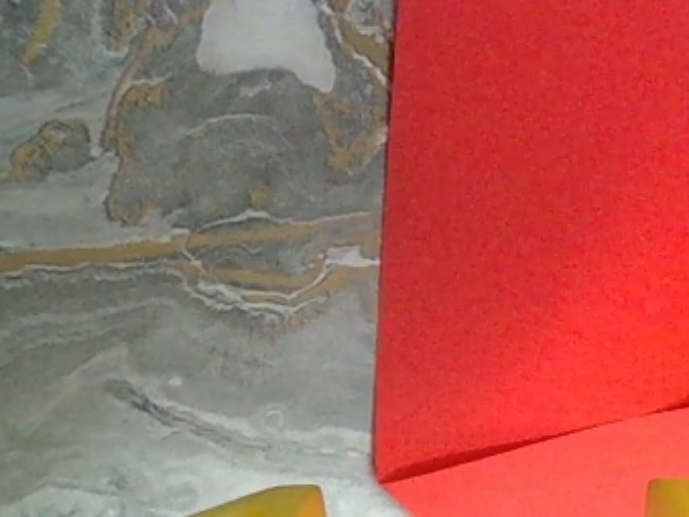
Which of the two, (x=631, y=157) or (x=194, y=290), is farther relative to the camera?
(x=631, y=157)

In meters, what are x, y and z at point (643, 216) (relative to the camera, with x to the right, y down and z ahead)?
(0.064, -0.009, 0.165)

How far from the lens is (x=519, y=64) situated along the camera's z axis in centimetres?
14.1

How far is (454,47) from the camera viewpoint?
134mm

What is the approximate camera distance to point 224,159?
117mm

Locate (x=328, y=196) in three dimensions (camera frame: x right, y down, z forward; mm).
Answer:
(-2, -10, 126)

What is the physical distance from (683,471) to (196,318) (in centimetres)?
12.9

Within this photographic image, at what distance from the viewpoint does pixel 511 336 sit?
5.87 inches

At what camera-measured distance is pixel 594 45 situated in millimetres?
151

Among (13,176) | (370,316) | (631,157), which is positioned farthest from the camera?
(631,157)

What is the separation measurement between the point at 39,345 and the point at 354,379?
4.8 cm

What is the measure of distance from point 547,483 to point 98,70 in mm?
113

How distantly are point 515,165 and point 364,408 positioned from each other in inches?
2.01

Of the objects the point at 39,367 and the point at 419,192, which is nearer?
the point at 39,367

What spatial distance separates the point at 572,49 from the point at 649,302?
0.059 metres

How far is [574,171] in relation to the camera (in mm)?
152

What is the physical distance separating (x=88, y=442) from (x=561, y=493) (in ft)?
0.313

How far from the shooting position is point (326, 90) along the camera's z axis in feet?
0.404

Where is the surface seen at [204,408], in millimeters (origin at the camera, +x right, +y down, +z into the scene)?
(-20, 21, 120)

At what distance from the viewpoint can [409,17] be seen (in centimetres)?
12.8

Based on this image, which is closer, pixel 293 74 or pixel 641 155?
pixel 293 74

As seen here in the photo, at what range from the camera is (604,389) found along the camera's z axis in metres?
0.165

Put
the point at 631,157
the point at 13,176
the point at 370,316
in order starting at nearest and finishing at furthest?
the point at 13,176 < the point at 370,316 < the point at 631,157
